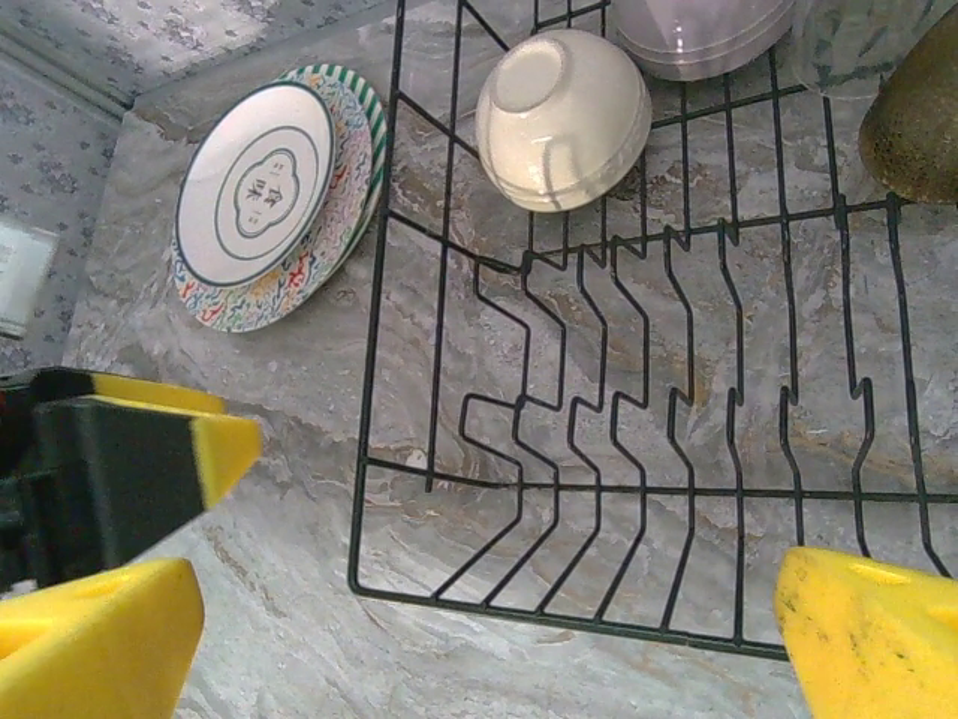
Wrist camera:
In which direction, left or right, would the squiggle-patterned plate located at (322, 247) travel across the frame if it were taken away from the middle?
left
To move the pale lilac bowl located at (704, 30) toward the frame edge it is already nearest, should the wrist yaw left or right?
left
